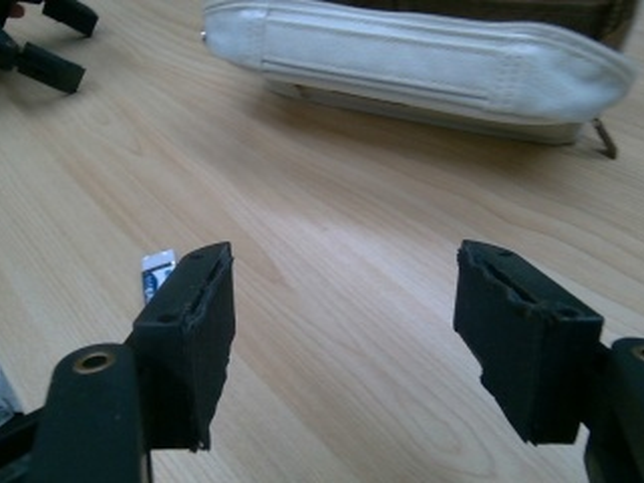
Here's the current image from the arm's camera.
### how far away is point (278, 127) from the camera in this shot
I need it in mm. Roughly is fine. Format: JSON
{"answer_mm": 288}

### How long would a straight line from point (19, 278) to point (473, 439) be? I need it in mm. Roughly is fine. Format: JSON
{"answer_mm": 234}

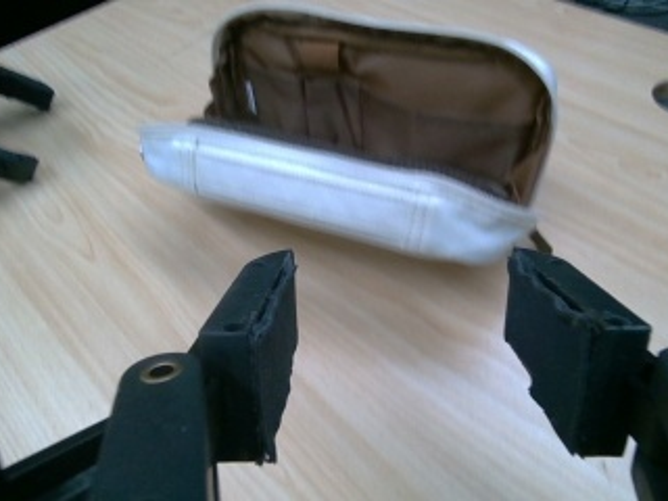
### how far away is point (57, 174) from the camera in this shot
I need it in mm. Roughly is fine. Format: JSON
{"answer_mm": 358}

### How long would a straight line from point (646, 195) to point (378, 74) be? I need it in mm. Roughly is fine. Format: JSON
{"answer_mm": 193}

